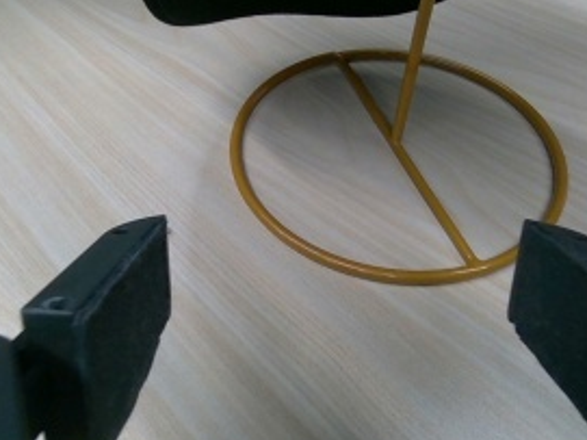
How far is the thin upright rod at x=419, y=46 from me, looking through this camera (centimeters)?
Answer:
Roughly 19.3 cm.
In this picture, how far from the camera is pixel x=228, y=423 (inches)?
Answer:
It's 6.0 in away.
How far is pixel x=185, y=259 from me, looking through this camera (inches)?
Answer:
The depth is 7.5 in.
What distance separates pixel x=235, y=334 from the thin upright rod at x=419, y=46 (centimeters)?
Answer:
Roughly 13.7 cm.
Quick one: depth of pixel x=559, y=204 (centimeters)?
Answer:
Maybe 20.9 cm.
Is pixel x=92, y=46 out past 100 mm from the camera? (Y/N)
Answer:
Y
